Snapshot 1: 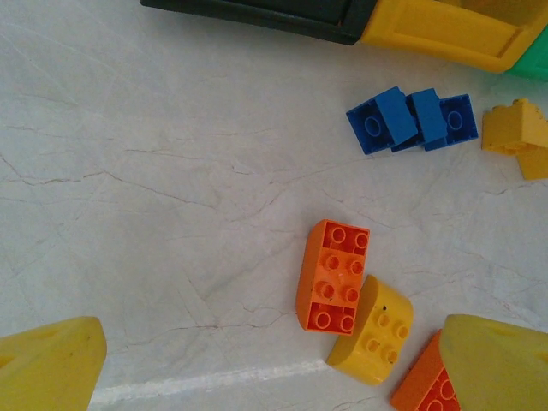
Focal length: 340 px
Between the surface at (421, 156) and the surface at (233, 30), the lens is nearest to the surface at (233, 30).
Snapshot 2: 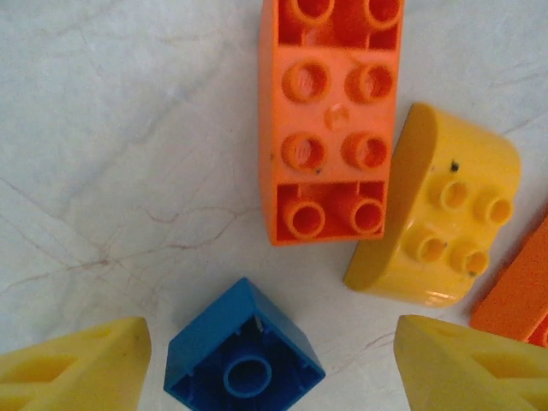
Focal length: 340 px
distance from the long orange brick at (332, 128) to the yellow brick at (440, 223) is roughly 0.043 m
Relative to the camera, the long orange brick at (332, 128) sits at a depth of 0.079 m.
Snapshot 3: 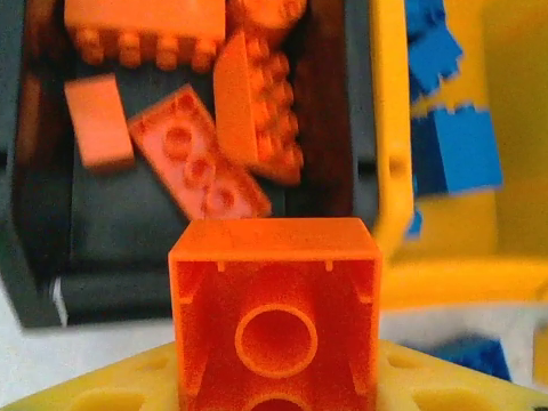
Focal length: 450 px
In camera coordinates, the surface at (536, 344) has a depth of 0.251 m.
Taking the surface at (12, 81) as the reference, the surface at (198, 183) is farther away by 0.064 m.
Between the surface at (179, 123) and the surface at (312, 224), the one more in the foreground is the surface at (312, 224).
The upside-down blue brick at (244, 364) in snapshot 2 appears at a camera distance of 0.096 m.
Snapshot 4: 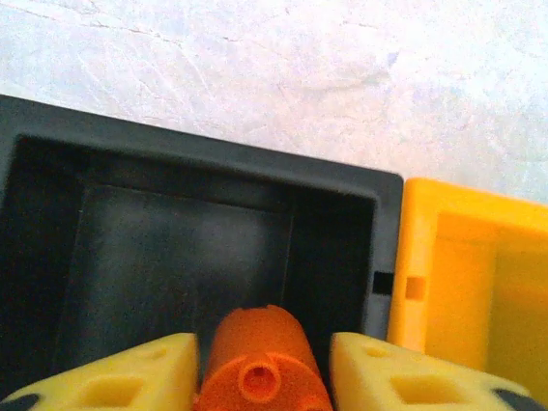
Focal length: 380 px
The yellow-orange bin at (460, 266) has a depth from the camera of 0.211 m.
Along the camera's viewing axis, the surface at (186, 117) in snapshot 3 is 0.192 m out.
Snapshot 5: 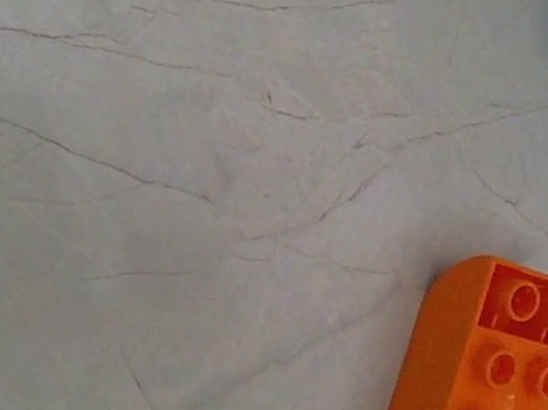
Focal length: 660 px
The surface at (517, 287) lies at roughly 0.149 m from the camera.
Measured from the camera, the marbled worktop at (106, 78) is 0.131 m away.
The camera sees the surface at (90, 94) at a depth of 0.130 m.
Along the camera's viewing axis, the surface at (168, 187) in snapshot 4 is 0.155 m out.
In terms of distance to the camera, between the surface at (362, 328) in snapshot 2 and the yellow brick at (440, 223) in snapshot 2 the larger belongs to the surface at (362, 328) in snapshot 2.
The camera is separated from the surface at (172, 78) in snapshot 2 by 0.088 m.
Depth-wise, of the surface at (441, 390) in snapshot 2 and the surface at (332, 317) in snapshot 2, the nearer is the surface at (441, 390) in snapshot 2.
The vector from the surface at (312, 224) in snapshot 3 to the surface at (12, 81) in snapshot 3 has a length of 0.099 m.
